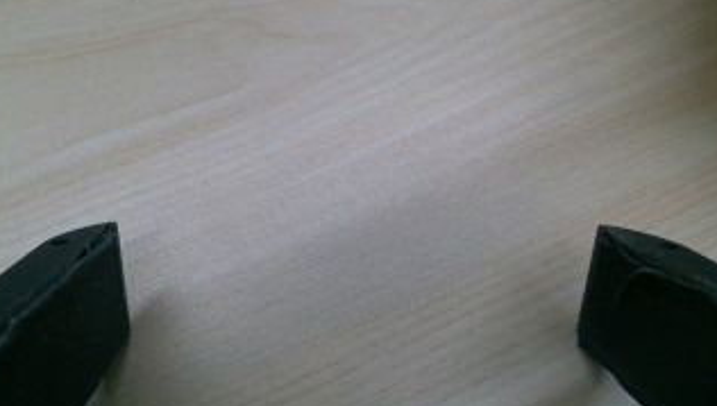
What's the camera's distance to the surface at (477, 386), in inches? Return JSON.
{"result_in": 3.9}
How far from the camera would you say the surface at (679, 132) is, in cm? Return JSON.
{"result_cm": 13.2}
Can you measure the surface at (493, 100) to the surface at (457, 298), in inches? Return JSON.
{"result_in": 2.1}
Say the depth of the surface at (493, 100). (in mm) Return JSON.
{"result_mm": 132}
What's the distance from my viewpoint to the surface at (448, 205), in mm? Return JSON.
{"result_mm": 117}
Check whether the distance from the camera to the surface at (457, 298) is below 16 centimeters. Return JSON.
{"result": true}
